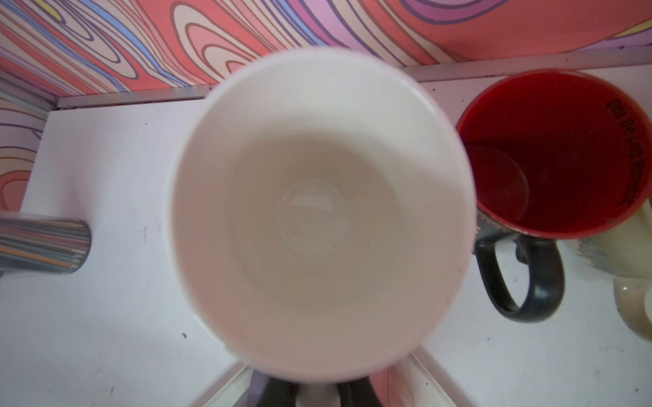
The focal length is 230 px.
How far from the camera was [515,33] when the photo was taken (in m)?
0.252

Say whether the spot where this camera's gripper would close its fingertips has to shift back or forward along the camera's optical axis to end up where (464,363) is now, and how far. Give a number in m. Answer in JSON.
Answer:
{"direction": "forward", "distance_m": 0.126}

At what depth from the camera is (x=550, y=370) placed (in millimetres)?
204

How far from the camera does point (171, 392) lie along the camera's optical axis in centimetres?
28.8

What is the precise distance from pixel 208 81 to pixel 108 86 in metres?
0.214

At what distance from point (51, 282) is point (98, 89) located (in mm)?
337

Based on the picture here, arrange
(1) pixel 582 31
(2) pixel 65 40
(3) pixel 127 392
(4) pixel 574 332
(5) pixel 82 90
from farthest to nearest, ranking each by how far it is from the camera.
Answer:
(5) pixel 82 90 > (2) pixel 65 40 > (3) pixel 127 392 > (1) pixel 582 31 > (4) pixel 574 332

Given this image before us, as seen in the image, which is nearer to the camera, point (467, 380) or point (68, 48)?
point (467, 380)

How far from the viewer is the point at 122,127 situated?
0.399 m

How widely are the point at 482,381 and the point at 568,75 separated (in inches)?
9.61

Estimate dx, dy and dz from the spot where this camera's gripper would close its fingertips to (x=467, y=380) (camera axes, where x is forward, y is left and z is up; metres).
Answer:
(0.123, -0.149, -0.109)

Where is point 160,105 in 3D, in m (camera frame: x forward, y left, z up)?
(0.384, 0.257, 0.154)

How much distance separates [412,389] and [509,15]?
0.372 m

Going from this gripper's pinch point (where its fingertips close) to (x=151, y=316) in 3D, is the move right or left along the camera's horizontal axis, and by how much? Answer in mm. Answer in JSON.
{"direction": "left", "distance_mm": 222}

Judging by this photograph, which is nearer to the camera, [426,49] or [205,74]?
[426,49]

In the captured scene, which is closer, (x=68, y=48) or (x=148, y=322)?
(x=148, y=322)

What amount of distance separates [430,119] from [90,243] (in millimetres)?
502

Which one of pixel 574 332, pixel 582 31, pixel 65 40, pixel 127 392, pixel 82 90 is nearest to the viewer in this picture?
pixel 574 332

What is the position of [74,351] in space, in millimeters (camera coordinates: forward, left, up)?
(338, 354, -208)

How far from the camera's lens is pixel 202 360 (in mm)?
286

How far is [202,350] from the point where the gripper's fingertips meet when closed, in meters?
0.269

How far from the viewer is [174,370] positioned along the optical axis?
0.962ft

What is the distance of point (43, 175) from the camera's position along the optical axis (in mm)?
429

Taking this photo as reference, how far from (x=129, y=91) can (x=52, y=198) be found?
0.749ft

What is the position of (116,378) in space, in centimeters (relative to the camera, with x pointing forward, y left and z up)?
(31.2, 26.8, -22.6)

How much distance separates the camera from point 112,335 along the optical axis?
0.326m

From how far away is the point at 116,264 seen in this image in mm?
348
